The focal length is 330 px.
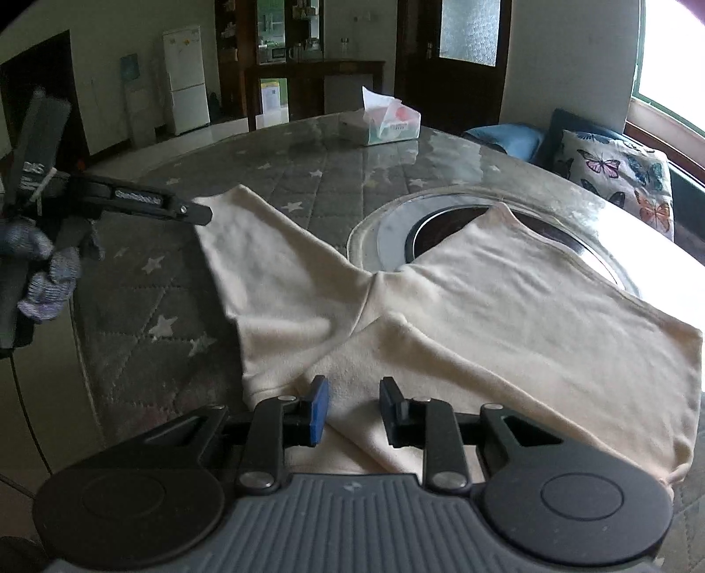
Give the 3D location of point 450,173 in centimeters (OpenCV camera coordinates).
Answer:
(14.0, -19.1, 42.7)

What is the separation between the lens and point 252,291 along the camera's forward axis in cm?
23.5

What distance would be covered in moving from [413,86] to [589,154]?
4.954 feet

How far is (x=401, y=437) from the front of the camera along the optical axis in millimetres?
95

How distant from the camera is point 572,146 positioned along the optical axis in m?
1.130

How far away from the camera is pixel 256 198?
0.322 m

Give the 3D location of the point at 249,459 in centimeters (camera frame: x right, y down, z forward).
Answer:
(-2.2, 3.3, 6.2)

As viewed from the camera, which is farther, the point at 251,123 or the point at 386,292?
the point at 251,123

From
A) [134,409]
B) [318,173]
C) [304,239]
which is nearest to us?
[134,409]

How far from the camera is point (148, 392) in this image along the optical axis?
0.567 feet

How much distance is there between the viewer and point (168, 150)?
2.969 meters

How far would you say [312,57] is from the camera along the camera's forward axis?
2209 millimetres

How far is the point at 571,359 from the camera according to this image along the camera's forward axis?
19.3cm

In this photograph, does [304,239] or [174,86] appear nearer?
[304,239]

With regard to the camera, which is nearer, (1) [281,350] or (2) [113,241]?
(1) [281,350]

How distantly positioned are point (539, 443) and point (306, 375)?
0.117 m

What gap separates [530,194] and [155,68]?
4.531m

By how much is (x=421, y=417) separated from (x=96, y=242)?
26.0 centimetres

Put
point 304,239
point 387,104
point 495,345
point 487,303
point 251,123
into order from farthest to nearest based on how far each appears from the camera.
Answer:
point 251,123 > point 387,104 > point 304,239 > point 487,303 > point 495,345

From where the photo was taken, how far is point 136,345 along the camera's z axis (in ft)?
0.654

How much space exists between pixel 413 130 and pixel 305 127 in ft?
0.739

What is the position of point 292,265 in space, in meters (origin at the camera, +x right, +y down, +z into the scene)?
(-0.048, -0.033, 0.256)

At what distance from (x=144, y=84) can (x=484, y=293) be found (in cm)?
457.7
